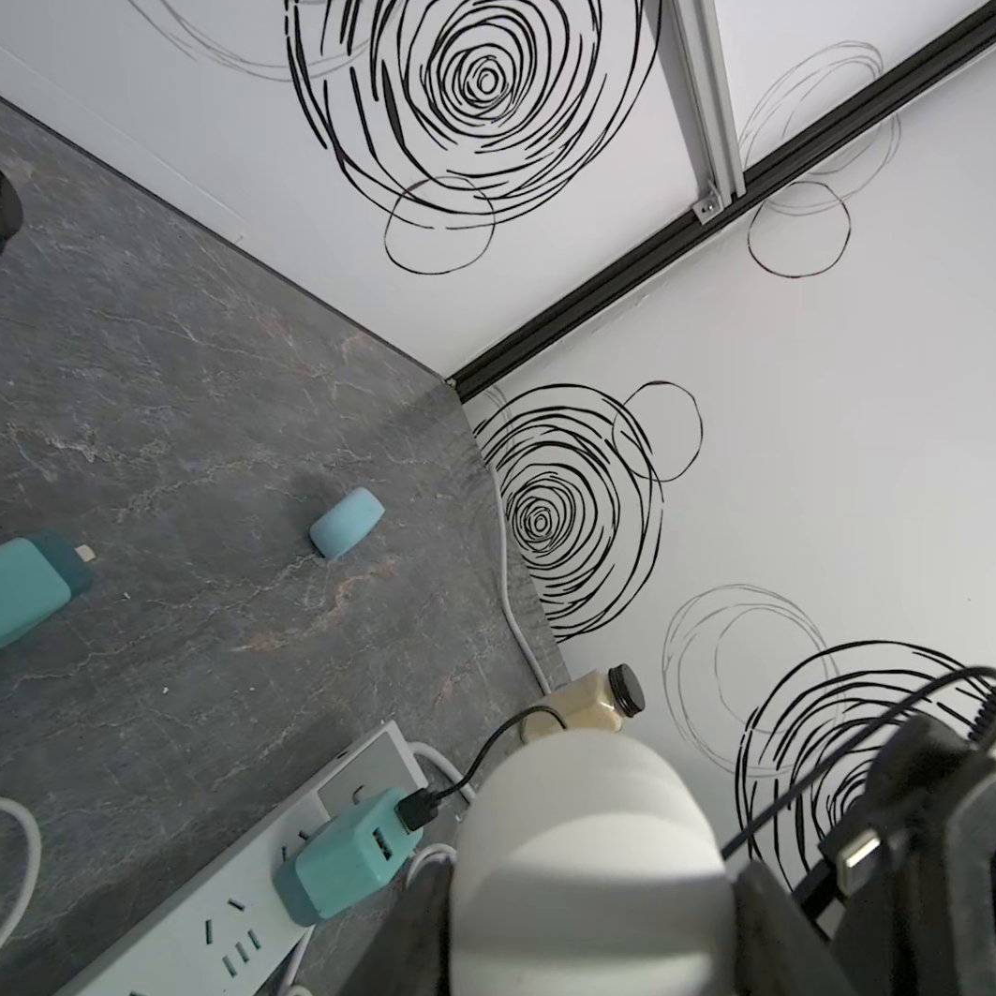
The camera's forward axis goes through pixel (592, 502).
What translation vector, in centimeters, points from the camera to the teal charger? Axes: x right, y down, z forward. -9.9, 13.1, 25.2
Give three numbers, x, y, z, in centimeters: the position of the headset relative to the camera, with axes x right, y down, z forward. 0.0, 4.4, 8.1
